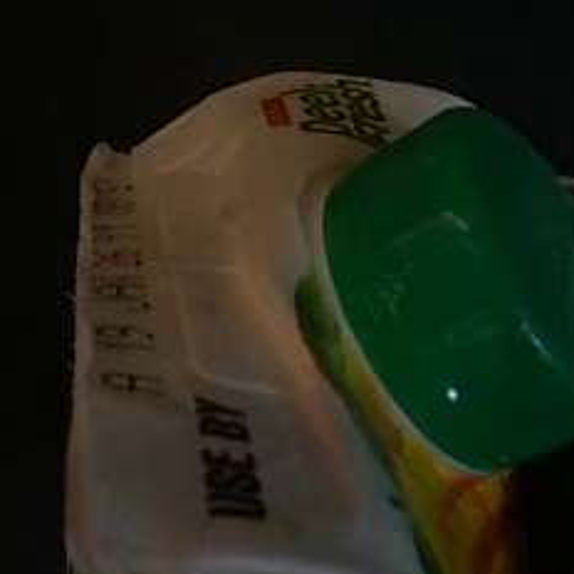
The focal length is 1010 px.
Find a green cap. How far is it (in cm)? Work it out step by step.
Position in the image: (471, 295)
Edges: (390, 147), (568, 444)
Apparent span = sqrt((568 - 390)^2 + (444 - 147)^2) = 346 px
Real span: about 2.4 cm
Distance from the camera = focal length * real span / apparent span = 1010 * 2.4 / 346 = 7.0 cm
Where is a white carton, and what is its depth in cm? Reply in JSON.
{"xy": [216, 444], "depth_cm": 6.5}
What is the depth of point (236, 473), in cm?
6.4
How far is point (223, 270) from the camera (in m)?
0.08
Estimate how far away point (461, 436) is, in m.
0.07
